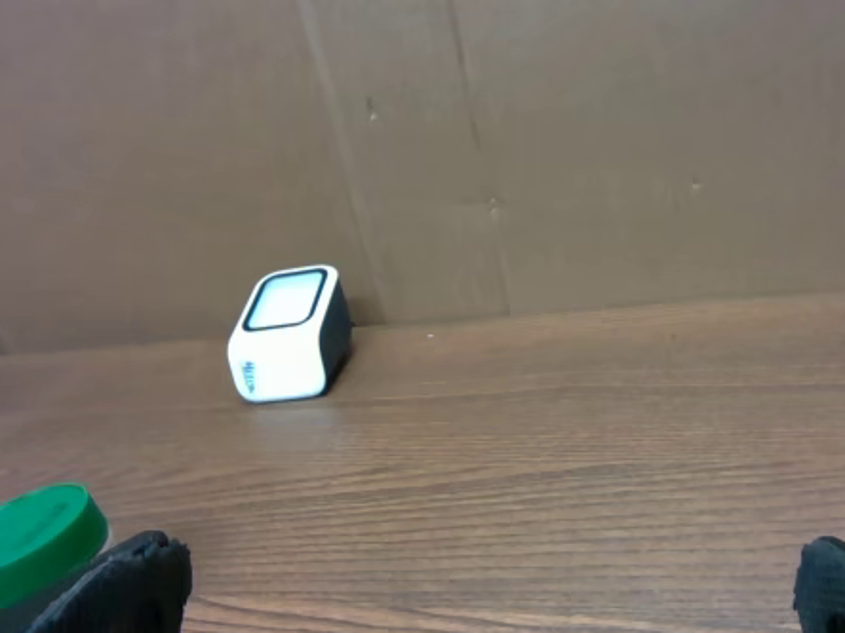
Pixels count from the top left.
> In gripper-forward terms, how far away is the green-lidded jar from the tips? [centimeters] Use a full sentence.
The forward offset of the green-lidded jar from the gripper's fingertips along the tool axis is 15.6 centimetres.
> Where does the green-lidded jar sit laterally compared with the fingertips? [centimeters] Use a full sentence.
I need to move sideways to line up with the green-lidded jar, and the move is 22.9 centimetres left.
